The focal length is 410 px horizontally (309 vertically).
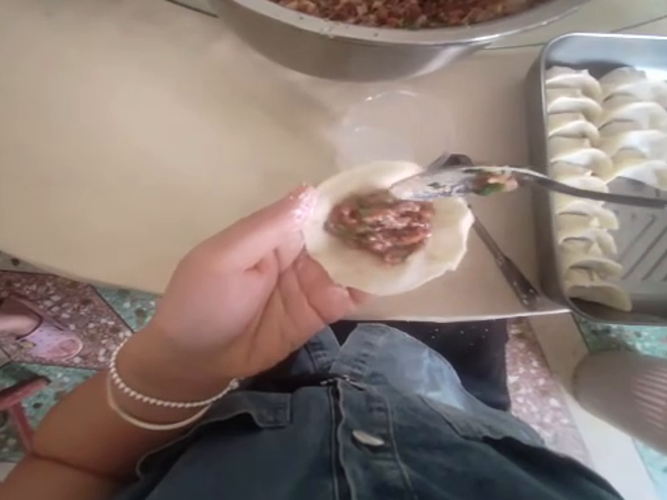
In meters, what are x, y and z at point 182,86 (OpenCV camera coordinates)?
(-0.112, -0.160, 0.280)

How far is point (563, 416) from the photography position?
1171mm

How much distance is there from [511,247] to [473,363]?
268 millimetres

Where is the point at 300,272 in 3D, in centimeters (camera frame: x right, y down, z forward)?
(-1.5, 1.2, 18.0)

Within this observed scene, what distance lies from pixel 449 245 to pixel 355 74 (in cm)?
18.0

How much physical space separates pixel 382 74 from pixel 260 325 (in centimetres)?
22.8

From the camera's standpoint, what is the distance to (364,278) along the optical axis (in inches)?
7.04

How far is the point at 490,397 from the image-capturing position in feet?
1.665

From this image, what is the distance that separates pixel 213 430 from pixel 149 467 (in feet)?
0.131

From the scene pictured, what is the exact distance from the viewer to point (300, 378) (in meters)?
0.378

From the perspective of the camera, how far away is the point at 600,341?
119.3 cm

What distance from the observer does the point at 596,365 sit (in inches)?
46.90

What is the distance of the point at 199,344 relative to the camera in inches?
5.97

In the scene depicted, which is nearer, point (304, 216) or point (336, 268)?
point (304, 216)

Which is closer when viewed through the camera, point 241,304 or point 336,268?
point 241,304

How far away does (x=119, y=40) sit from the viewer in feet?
0.885

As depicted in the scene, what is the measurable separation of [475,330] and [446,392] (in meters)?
0.135

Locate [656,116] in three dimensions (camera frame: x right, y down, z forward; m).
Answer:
(0.231, -0.129, 0.314)

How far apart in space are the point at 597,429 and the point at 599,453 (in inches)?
2.90

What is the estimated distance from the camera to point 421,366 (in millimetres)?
442
